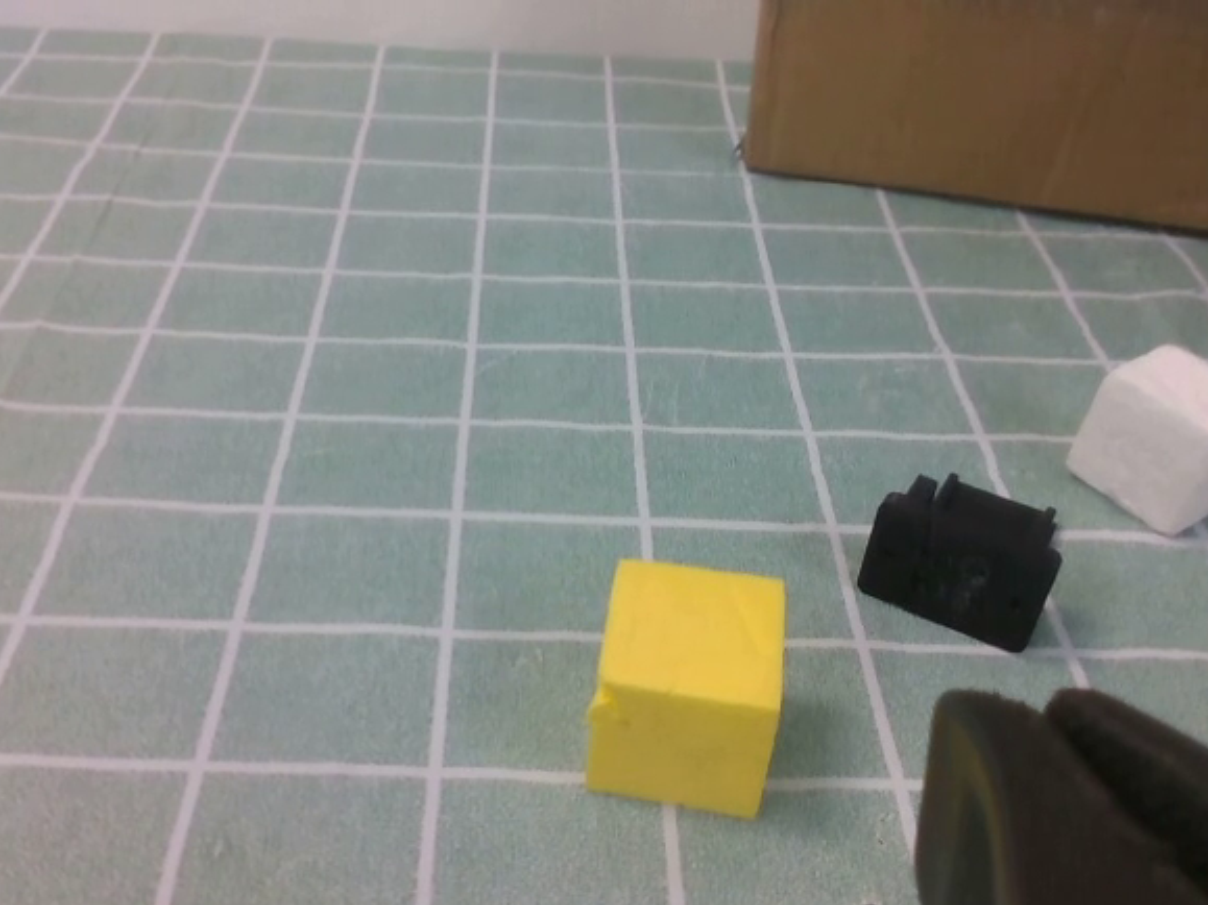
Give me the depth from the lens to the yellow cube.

About 237 mm.

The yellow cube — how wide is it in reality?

I'd estimate 35 mm.

